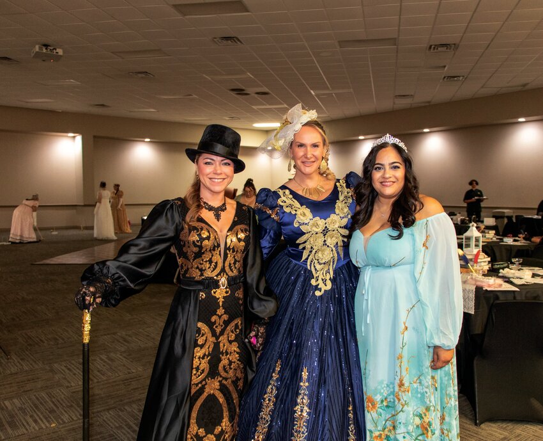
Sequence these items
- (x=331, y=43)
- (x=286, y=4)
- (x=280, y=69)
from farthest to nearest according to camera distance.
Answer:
1. (x=280, y=69)
2. (x=331, y=43)
3. (x=286, y=4)

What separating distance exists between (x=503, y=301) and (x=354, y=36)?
618cm

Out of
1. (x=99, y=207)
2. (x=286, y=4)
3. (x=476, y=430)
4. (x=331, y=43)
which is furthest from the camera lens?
(x=99, y=207)

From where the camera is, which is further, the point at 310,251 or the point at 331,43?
the point at 331,43

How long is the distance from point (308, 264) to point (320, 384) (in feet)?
1.87

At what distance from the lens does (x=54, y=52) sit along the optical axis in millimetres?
8742

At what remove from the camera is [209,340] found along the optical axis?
87.8 inches

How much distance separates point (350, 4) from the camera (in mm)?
6695

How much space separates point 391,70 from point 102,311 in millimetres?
7577

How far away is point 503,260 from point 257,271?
15.6ft

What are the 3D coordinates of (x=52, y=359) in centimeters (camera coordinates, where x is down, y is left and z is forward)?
(114, 181, 416)

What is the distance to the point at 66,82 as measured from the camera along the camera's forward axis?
11539mm

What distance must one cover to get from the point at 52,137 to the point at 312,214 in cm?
1638

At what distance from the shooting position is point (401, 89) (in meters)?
12.4

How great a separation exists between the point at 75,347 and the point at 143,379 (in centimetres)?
102

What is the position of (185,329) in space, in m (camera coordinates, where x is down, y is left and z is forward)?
(0.48, 0.37, 2.20)

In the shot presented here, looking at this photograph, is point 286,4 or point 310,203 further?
point 286,4

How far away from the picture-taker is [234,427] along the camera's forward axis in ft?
7.59

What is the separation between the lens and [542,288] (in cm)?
321

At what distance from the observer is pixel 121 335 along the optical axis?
4824 mm

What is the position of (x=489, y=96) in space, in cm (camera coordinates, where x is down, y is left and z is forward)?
(-333, -587, 1360)

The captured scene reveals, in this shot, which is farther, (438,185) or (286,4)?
(438,185)

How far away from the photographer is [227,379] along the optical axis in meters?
2.29
